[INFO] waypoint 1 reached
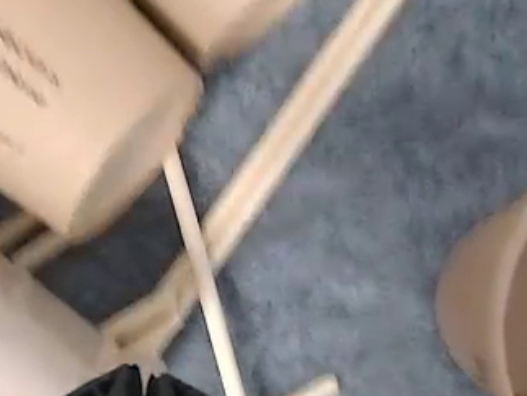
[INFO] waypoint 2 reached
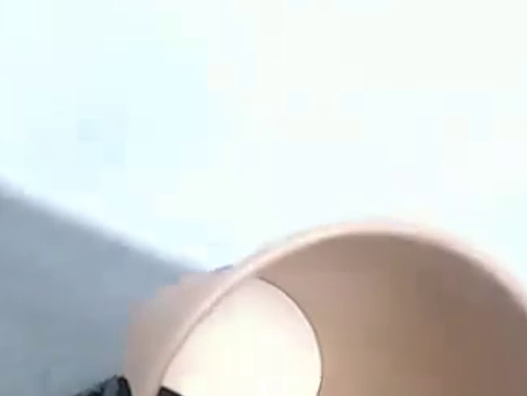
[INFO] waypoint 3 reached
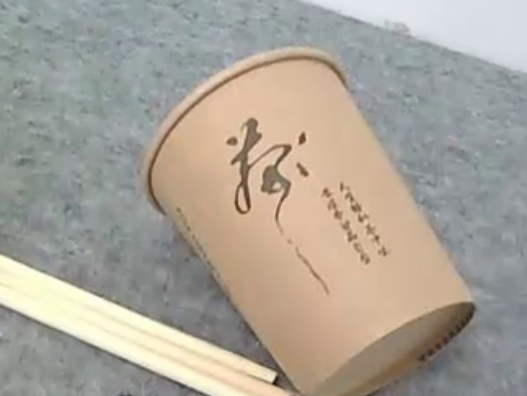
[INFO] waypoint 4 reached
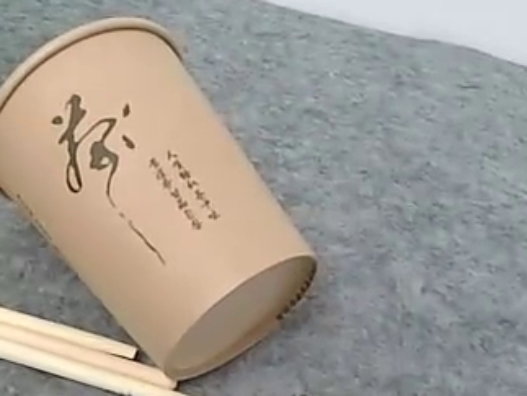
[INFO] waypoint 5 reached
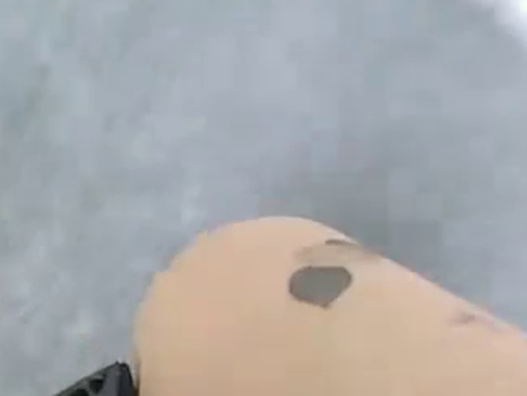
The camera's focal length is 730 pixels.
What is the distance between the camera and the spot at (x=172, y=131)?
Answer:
I'd estimate 36.4 centimetres.
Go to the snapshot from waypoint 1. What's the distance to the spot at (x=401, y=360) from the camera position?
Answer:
About 21.7 centimetres.
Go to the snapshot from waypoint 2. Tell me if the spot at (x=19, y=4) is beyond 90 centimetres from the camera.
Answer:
nope
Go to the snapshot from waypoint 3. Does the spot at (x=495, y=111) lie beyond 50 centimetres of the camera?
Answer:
nope
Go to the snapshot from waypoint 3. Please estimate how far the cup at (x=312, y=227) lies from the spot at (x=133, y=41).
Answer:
The distance is about 18.1 centimetres.
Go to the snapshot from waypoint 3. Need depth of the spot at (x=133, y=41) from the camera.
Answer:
About 33.9 centimetres from the camera.
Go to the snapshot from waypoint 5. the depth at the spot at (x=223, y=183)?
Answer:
Maybe 36.8 centimetres.
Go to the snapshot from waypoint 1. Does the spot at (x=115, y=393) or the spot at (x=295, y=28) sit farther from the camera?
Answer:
Looks like the spot at (x=295, y=28).
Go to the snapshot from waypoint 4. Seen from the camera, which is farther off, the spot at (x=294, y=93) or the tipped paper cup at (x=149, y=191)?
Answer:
The spot at (x=294, y=93) is more distant.
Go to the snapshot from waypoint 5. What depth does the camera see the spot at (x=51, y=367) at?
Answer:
31.4 centimetres.
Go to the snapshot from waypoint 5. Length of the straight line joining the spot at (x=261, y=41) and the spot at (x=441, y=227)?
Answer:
About 14.1 centimetres, straight-line.
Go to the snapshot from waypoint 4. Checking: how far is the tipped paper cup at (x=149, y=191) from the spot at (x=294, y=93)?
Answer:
I'd say 15.1 centimetres.
